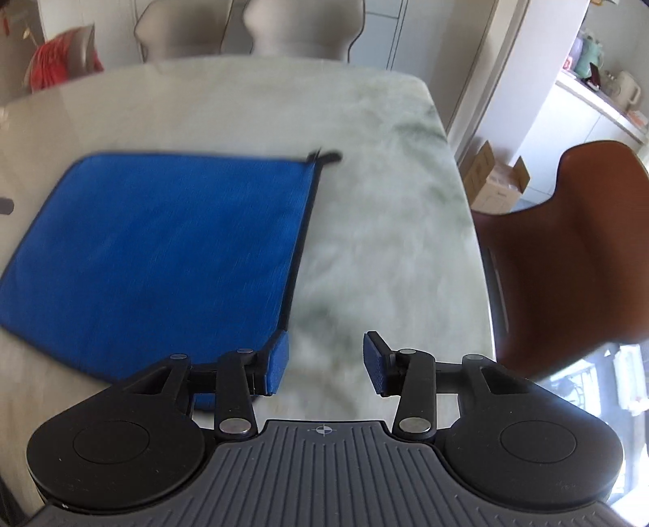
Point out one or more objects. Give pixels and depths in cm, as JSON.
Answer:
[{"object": "brown chair", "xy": [568, 251], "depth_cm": 53.9}, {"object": "cardboard box", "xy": [497, 182], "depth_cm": 111.6}, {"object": "towel", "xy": [162, 247], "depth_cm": 27.4}]

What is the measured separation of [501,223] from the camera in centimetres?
70.3

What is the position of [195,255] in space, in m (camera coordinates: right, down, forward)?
(-0.126, -0.012, 0.274)

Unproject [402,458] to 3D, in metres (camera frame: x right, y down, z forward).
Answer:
(0.014, 0.036, 0.048)

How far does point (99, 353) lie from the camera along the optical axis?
0.21 metres

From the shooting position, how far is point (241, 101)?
439mm

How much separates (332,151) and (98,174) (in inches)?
12.95

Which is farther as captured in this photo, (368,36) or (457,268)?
(368,36)

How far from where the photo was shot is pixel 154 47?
0.90 metres

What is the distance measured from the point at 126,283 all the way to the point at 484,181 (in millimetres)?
1300

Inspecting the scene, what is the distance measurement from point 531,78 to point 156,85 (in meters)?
1.30

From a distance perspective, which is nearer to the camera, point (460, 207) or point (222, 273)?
point (222, 273)

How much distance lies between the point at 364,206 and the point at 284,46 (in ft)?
3.45

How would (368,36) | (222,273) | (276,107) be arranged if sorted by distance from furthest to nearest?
(368,36), (276,107), (222,273)

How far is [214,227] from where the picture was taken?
29.4 centimetres

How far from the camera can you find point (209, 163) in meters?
0.34

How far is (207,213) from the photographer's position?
30.2 cm

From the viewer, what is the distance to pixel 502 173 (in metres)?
1.15
